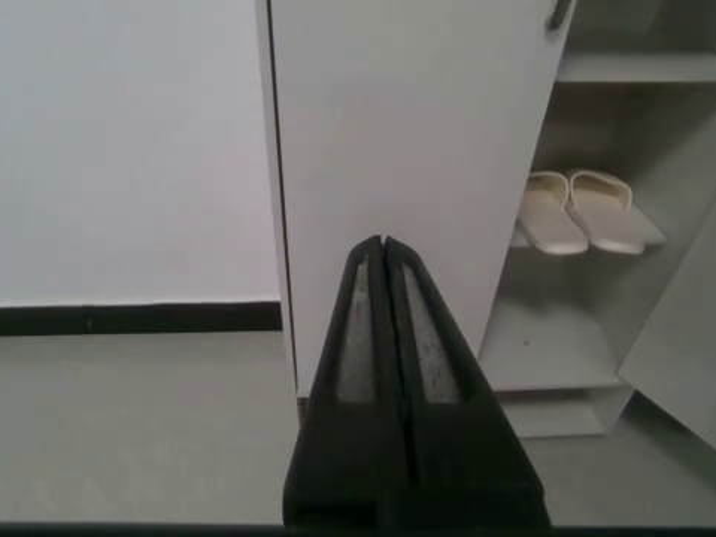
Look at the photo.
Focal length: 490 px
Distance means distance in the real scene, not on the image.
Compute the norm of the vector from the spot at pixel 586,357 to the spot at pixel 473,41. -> Around 51.6 cm.
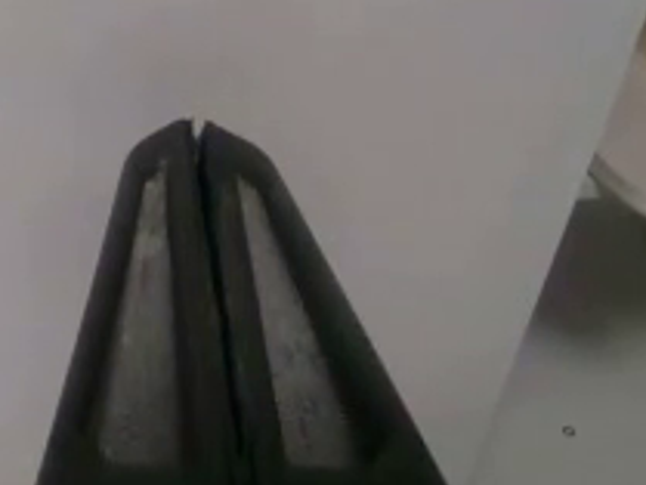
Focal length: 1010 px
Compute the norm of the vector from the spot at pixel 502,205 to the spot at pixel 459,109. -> Around 4.7 cm.
